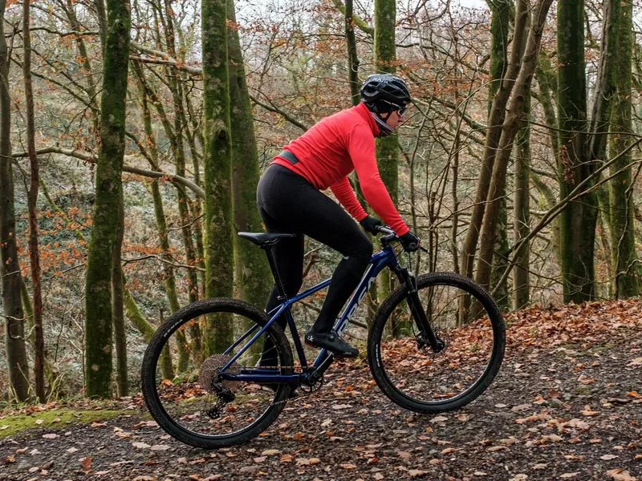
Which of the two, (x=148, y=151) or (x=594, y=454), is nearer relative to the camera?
(x=594, y=454)

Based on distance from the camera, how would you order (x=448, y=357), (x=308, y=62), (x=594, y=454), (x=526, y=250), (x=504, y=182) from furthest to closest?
(x=308, y=62) > (x=526, y=250) > (x=504, y=182) > (x=448, y=357) > (x=594, y=454)

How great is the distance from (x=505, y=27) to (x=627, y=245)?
397 cm

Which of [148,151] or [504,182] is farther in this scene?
[148,151]

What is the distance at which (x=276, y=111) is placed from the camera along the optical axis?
13.1 metres

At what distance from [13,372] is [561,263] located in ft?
29.1

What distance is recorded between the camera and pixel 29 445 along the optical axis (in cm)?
462

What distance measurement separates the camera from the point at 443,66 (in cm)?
1057

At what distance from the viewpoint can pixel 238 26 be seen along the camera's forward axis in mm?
10402

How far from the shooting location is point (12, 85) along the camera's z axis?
16.7 m

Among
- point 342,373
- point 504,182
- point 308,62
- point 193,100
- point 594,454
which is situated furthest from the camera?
point 193,100

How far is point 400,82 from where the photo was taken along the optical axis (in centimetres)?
430

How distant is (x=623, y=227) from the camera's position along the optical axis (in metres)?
11.0

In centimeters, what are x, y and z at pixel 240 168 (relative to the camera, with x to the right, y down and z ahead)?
(-107, -95, 891)

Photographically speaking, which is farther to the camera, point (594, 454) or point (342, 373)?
point (342, 373)

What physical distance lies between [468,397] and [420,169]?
41.2 ft

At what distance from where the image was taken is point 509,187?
16817mm

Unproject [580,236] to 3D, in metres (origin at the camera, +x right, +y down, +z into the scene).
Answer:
(3.61, -0.06, 9.32)

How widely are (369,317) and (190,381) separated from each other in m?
4.49

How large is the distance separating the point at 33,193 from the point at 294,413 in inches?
223

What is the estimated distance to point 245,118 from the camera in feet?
29.8

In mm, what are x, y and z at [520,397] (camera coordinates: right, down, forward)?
(1440, 1133, 4836)

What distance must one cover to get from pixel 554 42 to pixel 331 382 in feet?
36.7
